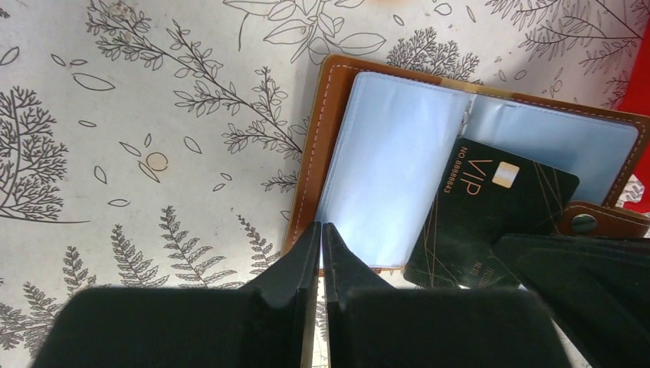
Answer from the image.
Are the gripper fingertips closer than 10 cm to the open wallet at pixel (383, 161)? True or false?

true

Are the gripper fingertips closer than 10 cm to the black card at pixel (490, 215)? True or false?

true

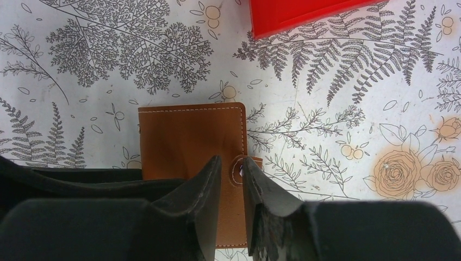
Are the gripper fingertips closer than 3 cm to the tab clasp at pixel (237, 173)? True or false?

true

